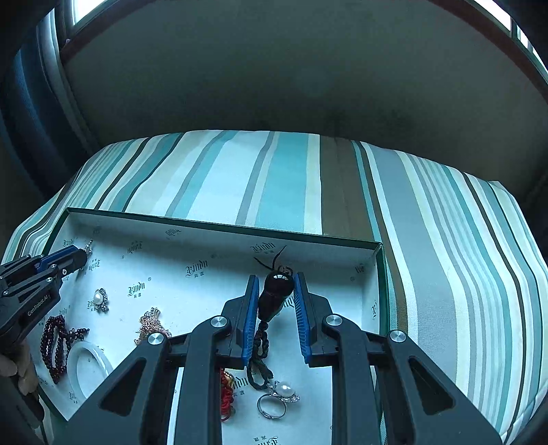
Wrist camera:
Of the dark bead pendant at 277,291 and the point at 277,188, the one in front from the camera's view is the dark bead pendant at 277,291.
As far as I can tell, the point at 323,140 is 0.276 meters from the camera.
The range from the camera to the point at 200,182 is 0.211 meters.
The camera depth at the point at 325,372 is 0.108 meters.
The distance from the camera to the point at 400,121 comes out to 0.426 meters.
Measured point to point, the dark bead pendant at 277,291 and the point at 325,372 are 0.064 meters apart.
